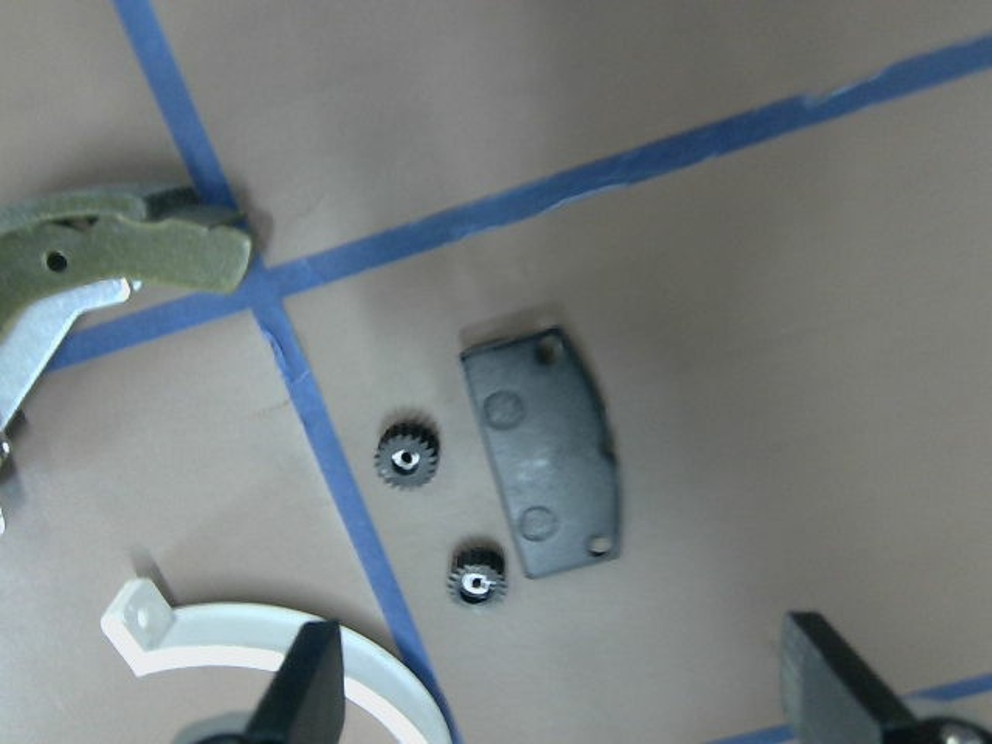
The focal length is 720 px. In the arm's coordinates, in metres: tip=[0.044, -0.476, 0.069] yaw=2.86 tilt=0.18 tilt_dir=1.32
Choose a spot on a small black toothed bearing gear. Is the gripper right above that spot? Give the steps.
Small black toothed bearing gear: pixel (408, 453)
Where the gripper would land: (536, 467)
Gap right in the image: about -0.044 m
Gap up in the image: about 0.004 m
Image right, in the arm's axes = (cos(yaw), sin(yaw)) = (cos(2.86), sin(2.86)) = (-0.961, 0.278)
Image up, in the arm's axes = (-sin(yaw), cos(yaw)) = (-0.278, -0.961)
Move = gap right * image right + gap up * image up = -0.044 * (-0.961, 0.278) + 0.004 * (-0.278, -0.961) = (0.041, -0.016) m
Goal = tip + move = (0.044, -0.476) + (0.041, -0.016) = (0.085, -0.492) m
Distance to move = sqrt(0.041^2 + (-0.016)^2) = 0.044 m
Lined up (within 0.02 m)? 0.044 >= 0.02, so no
